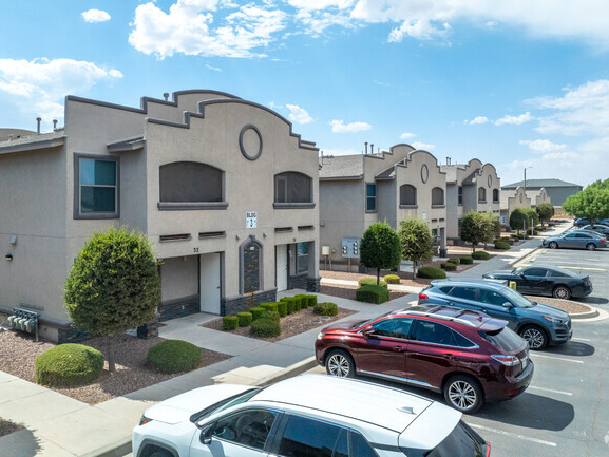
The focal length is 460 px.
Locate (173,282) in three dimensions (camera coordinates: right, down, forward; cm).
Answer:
(-465, 191, 1616)

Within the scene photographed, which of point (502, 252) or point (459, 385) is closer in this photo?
point (459, 385)

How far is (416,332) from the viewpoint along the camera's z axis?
9.68 meters

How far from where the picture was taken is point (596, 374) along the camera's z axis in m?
11.3

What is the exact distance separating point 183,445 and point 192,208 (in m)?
10.5

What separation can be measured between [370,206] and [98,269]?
20.4 m

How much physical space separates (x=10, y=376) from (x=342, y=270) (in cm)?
2016

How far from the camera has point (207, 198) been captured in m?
16.0

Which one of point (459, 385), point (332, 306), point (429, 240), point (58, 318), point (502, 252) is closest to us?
point (459, 385)

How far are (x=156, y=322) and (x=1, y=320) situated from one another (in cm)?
563

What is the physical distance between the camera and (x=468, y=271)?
28517mm

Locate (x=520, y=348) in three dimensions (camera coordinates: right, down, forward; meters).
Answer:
(4.28, 2.38, 9.22)

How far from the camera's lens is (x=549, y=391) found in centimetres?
1021

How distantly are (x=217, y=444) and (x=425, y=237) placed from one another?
68.9 ft

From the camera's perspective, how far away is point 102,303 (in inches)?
409

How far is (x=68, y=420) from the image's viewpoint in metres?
8.18

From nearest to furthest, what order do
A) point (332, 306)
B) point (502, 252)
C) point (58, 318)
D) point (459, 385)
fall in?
point (459, 385)
point (58, 318)
point (332, 306)
point (502, 252)

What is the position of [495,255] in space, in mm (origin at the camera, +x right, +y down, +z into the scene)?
(15258, 2192, 37185)

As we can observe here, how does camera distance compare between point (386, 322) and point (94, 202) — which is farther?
point (94, 202)

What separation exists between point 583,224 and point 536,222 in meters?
10.4

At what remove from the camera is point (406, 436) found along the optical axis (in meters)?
4.51

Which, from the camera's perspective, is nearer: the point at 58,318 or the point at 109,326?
the point at 109,326

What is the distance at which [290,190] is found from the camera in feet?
66.5
